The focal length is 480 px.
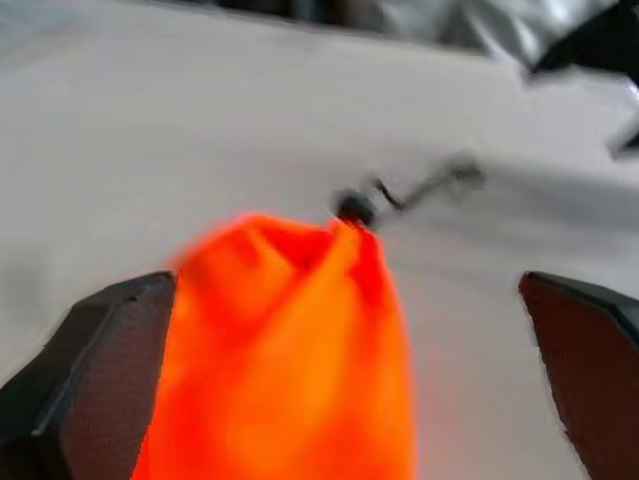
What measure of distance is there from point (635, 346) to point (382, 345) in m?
0.12

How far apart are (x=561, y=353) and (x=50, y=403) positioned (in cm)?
8.3

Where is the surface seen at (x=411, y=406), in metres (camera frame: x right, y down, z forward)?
(0.032, 0.058, 0.168)

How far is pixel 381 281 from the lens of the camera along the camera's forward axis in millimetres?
214

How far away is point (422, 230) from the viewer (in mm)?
255

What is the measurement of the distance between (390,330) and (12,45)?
45.5 centimetres

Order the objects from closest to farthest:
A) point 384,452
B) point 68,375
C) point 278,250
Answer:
point 68,375, point 384,452, point 278,250

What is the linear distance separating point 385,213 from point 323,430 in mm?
138

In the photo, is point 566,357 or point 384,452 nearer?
point 566,357

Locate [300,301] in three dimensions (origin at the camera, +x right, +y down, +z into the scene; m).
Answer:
(-0.008, 0.024, 0.191)

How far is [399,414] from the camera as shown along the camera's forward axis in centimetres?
16.3

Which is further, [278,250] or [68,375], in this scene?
[278,250]

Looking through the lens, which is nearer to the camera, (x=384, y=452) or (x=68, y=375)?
(x=68, y=375)

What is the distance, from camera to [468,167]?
1.042 feet

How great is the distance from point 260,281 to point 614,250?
0.19m

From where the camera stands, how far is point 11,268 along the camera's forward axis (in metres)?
0.20

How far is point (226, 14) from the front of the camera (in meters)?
0.65

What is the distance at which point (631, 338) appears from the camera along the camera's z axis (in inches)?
2.72

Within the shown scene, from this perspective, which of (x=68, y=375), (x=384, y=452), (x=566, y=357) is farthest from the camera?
(x=384, y=452)

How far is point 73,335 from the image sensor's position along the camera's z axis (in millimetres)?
68

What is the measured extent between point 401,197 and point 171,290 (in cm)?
20.1

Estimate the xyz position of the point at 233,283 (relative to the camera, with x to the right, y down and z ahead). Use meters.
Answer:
(-0.036, 0.018, 0.199)

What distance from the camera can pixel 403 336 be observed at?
19.3 centimetres
